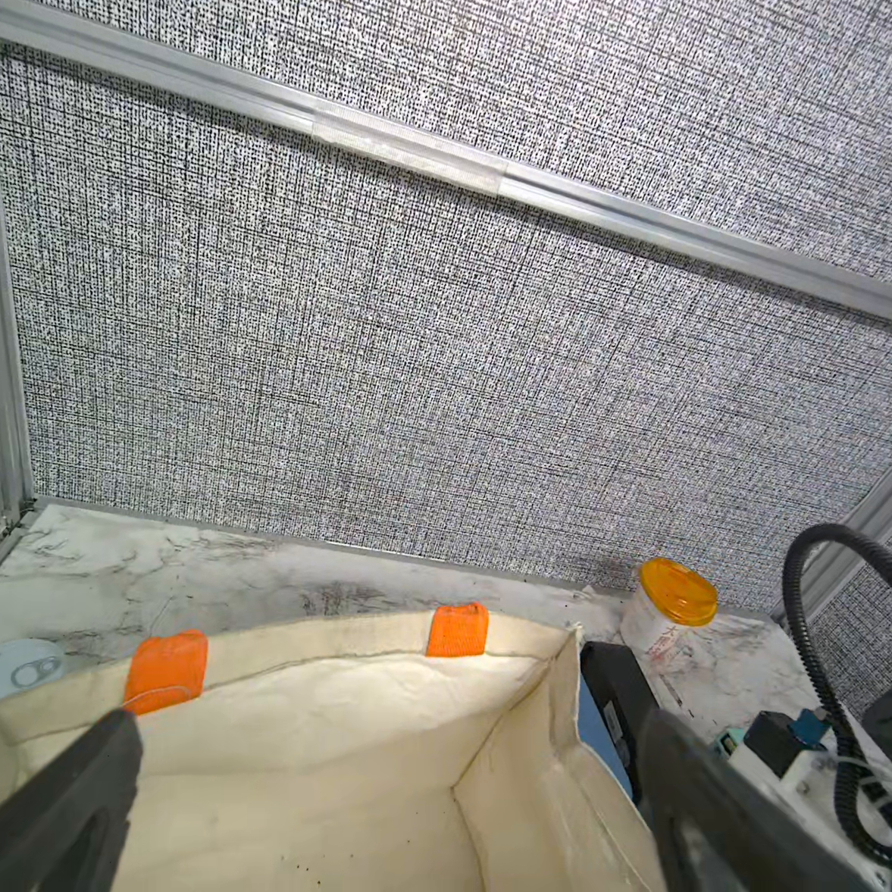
**For this image, determine the depth of the pale round lid. Report lengths in inches. Tell me briefly.**
Roughly 15.8 inches from the viewpoint.

